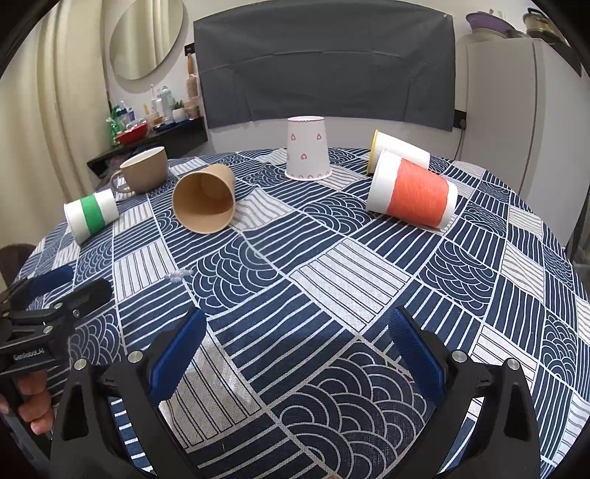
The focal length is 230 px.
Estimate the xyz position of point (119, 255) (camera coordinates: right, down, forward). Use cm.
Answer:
(-21.4, 1.2, 21.9)

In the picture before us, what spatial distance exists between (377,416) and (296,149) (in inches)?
12.58

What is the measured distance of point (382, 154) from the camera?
0.204 metres

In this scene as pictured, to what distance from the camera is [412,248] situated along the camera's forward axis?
198 millimetres

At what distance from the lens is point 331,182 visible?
1.046 feet

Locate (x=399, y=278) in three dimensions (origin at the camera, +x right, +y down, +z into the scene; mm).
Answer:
(87, 27, 172)

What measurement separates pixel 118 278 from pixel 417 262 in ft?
0.990

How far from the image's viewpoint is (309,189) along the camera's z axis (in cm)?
30.5

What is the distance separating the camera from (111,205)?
267 millimetres

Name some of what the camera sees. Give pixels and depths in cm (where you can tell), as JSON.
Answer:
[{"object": "tan mug", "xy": [144, 169], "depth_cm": 33.1}, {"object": "green band", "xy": [90, 215]}, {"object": "orange-banded cup", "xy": [413, 193], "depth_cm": 19.5}, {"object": "yellow-rimmed white cup", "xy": [400, 149], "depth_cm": 28.2}, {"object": "small clear trinket", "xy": [179, 275]}, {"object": "brown cup", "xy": [204, 202], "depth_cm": 26.3}]

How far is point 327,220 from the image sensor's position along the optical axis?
0.243 meters

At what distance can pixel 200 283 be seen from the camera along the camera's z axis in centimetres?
18.2

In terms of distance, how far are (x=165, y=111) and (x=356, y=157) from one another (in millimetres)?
1049

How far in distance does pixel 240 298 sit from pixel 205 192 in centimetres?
16.3

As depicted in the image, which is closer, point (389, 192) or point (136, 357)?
point (136, 357)

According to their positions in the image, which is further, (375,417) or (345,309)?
(345,309)

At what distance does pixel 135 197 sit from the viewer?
1.174ft

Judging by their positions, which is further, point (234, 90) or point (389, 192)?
point (234, 90)
